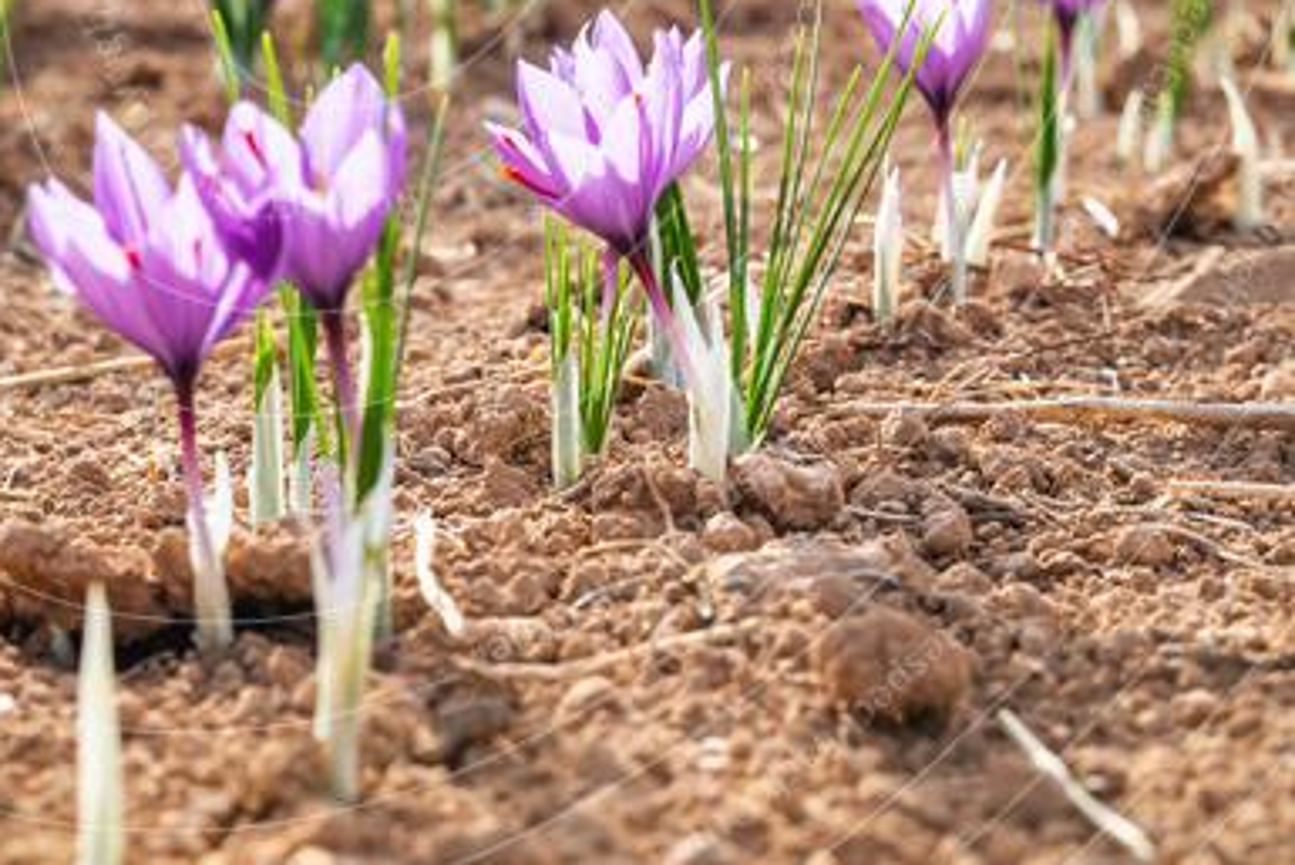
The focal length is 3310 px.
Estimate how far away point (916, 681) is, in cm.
72.8
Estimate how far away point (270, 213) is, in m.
0.733
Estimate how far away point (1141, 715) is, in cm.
73.7
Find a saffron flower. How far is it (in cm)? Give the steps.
Location: (156, 304)
Endpoints: (102, 109), (230, 634)
Span in pixels = sqrt((230 - 102)**2 + (634 - 109)**2) = 540 px
True span ~ 12.0 cm
Depth = focal length * true span / span in pixels = 3310 * 12.0 / 540 = 73.6 cm
